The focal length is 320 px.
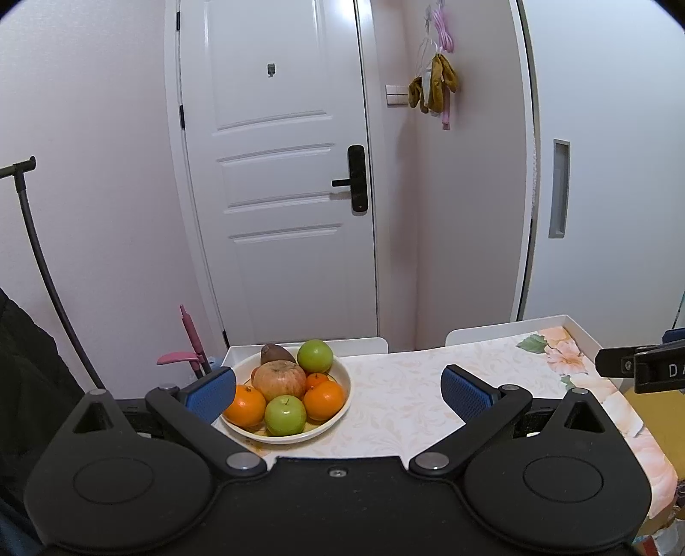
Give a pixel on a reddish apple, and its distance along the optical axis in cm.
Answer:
[279,380], 40.3 cm

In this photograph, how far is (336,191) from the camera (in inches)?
48.73

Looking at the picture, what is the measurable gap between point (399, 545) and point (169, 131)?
4.775ft

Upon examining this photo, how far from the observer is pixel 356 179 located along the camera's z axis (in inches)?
47.41

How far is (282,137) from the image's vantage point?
3.735ft

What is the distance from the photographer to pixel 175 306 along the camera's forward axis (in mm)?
1158

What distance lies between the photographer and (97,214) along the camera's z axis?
2.249ft

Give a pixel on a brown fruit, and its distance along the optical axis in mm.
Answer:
(275, 353), 471 mm

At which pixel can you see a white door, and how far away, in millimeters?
[278,171], 1197 millimeters

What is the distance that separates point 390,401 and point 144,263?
931 millimetres

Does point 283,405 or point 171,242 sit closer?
point 283,405

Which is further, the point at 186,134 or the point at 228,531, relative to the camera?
the point at 186,134

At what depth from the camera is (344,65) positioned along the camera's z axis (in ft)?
3.32

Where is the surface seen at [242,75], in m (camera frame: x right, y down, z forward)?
(-0.385, -0.893, 1.012)

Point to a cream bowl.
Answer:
(338, 421)

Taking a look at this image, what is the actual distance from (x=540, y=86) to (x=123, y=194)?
112.5cm

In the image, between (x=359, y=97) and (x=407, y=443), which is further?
(x=359, y=97)

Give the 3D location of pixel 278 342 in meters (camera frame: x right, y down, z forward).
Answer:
(-0.299, 0.221, 1.544)

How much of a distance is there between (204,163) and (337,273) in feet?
2.46

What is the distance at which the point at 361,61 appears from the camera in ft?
3.30

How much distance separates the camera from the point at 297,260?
1.36 meters
